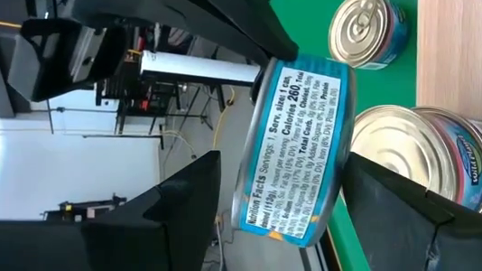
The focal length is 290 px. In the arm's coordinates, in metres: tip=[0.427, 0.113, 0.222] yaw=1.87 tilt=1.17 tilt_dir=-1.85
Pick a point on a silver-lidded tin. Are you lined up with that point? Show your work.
Silver-lidded tin: pixel (295, 156)
Spot straight below the gripper: (460, 161)
Offset right in the image ≈ 0.025 m, ignoring height (the point only appears left of the landing spot because of the viewpoint)
Offset up in the image ≈ 0.002 m
Image right, in the arm's axes = (cos(yaw), sin(yaw)) = (cos(1.87), sin(1.87)) = (-0.295, 0.956)
Image up, in the arm's axes = (-sin(yaw), cos(yaw)) = (-0.956, -0.295)
Move = offset right × image right + offset up × image up = 0.025 × (-0.295, 0.956) + 0.002 × (-0.956, -0.295) = (-0.009, 0.023) m
Goal = tip + move = (0.427, 0.113) + (-0.009, 0.023) = (0.418, 0.136) m
Distance to move = √((-0.009)² + 0.023²) = 0.025 m
Lined up (within 0.02 m)? 0.025 ≥ 0.02, so no
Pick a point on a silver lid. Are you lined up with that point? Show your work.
Silver lid: pixel (359, 23)
Spot straight below the gripper: (460, 161)
Offset right in the image ≈ -0.120 m
Offset up in the image ≈ 0.148 m
Image right, in the arm's axes = (cos(yaw), sin(yaw)) = (cos(1.87), sin(1.87)) = (-0.295, 0.956)
Image up, in the arm's axes = (-sin(yaw), cos(yaw)) = (-0.956, -0.295)
Move = offset right × image right + offset up × image up = -0.120 × (-0.295, 0.956) + 0.148 × (-0.956, -0.295) = (-0.106, -0.158) m
Goal = tip + move = (0.427, 0.113) + (-0.106, -0.158) = (0.321, -0.045) m
Distance to move = √((-0.106)² + (-0.158)²) = 0.190 m
Lined up (within 0.02 m)? 0.190 ≥ 0.02, so no
